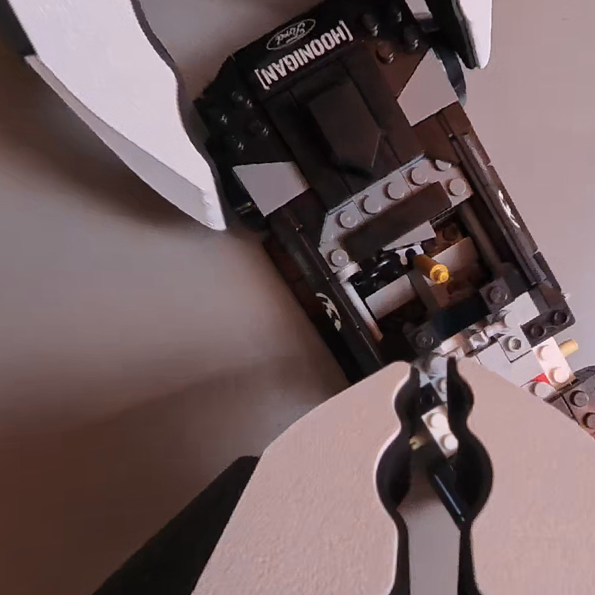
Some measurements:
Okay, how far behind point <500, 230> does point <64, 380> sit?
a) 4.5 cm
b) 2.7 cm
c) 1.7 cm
a
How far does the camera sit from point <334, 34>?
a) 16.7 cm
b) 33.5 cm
a
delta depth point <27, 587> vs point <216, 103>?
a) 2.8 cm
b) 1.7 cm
a
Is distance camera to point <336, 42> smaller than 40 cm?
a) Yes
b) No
a
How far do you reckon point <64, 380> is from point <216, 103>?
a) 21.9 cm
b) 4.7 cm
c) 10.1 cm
c
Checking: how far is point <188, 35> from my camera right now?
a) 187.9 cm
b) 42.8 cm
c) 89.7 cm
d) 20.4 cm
d
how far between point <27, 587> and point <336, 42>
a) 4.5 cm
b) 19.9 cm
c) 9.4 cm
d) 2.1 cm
b
